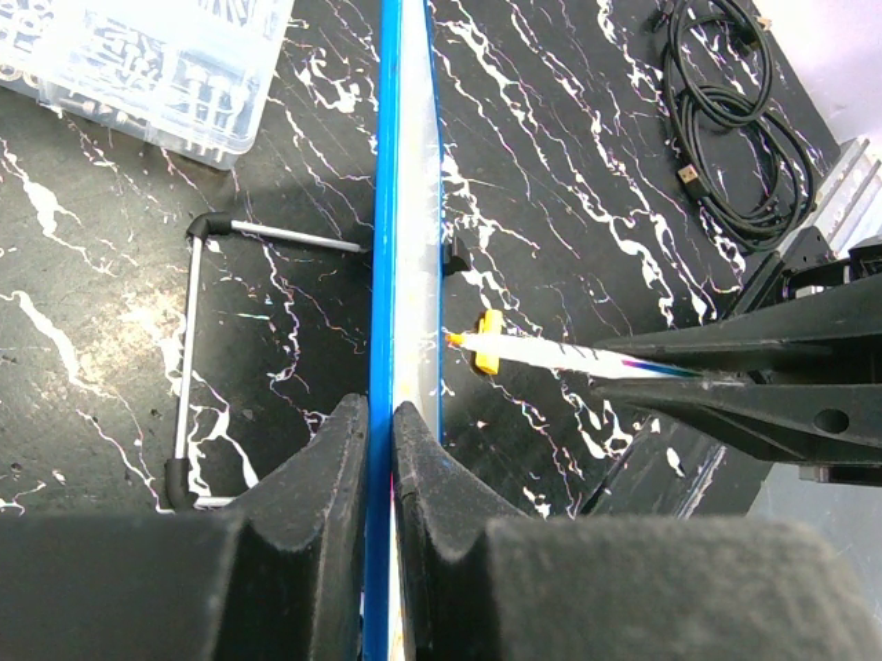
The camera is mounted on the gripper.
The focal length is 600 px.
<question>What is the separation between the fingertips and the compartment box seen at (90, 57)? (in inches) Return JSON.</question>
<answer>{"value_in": 10.6}</answer>
